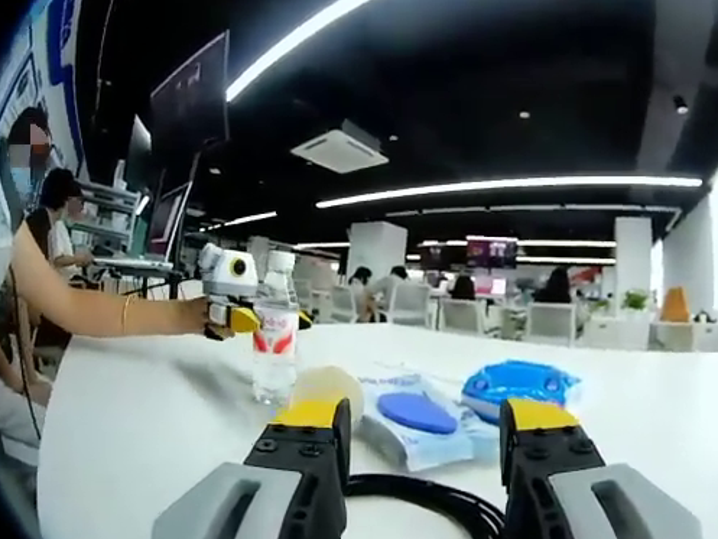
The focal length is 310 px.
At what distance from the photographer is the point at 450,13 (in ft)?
5.29

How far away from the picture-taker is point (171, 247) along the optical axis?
803 mm

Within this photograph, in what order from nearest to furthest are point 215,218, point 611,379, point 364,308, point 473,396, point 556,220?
point 473,396
point 611,379
point 364,308
point 556,220
point 215,218

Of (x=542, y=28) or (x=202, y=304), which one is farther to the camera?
(x=542, y=28)

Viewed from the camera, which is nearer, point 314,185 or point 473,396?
point 473,396

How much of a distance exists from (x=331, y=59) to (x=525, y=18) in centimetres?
170.4

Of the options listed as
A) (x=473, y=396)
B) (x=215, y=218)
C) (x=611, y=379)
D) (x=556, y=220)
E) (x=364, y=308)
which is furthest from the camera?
(x=215, y=218)

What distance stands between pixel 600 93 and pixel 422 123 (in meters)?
1.97

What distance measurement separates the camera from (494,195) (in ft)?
14.67

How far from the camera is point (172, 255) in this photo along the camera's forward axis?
0.91 metres

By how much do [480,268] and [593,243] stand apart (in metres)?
2.65

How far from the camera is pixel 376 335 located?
95.8 centimetres

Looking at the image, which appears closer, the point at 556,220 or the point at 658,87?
the point at 658,87

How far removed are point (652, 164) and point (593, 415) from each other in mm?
4199

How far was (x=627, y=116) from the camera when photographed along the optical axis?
190.9 cm

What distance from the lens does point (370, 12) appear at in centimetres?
175.0

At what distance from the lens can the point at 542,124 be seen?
2614mm

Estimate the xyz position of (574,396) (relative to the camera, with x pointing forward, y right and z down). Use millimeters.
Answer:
(261, 233, 147)

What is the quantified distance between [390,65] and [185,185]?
2.30 meters

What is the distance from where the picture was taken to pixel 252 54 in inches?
88.92

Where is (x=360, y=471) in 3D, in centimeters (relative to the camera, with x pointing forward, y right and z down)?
(22.0, -0.7, 17.0)

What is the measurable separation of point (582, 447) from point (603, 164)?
4332mm

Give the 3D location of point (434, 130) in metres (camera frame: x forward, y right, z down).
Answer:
(3.258, 0.821, -1.624)
